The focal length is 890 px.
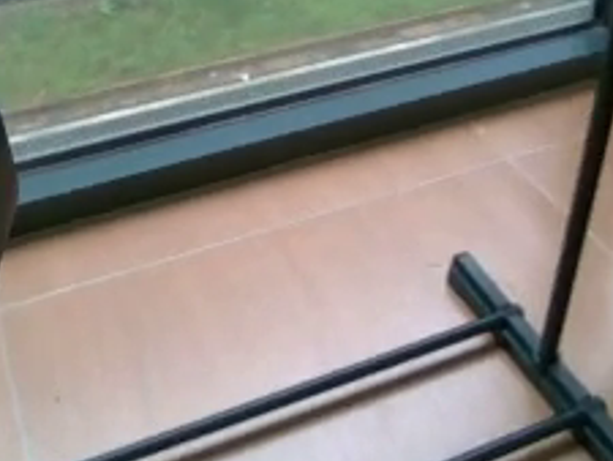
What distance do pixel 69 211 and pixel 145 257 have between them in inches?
5.37

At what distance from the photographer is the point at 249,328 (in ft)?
3.675

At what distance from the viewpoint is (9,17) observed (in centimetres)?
114.2

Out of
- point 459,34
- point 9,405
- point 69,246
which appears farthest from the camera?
point 459,34

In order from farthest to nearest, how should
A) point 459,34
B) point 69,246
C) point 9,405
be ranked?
point 459,34, point 69,246, point 9,405

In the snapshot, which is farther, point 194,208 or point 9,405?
point 194,208

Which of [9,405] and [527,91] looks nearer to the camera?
[9,405]

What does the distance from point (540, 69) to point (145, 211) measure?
70.2 cm

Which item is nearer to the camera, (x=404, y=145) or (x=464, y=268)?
(x=464, y=268)

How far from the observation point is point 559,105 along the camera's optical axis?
1536 millimetres

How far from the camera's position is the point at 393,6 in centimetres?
140.4

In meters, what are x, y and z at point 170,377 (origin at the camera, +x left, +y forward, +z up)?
(0.162, 1.055, -0.170)

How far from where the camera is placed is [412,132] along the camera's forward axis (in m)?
1.456

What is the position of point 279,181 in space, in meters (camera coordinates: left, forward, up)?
(0.044, 1.353, 0.078)

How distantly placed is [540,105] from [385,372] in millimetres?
675

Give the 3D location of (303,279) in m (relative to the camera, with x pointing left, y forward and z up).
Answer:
(0.006, 1.193, -0.062)

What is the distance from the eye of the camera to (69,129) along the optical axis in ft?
4.185

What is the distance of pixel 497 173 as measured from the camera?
4.536 feet

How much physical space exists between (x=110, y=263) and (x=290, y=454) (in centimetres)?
39.1

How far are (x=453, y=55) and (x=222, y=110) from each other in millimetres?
420

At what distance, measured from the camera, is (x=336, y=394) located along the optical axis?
3.427 feet

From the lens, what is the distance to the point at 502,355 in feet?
3.594

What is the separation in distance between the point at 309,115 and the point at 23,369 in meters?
0.575
